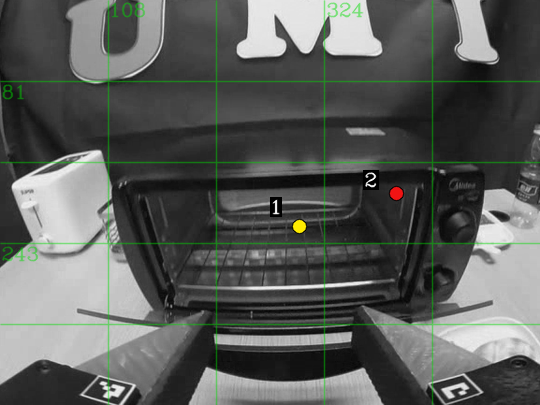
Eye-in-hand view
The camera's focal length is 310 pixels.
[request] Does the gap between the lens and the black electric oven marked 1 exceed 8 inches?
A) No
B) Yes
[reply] B) Yes
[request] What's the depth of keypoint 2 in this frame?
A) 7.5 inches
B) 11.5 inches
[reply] B) 11.5 inches
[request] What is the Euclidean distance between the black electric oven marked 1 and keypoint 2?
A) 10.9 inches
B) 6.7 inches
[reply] B) 6.7 inches
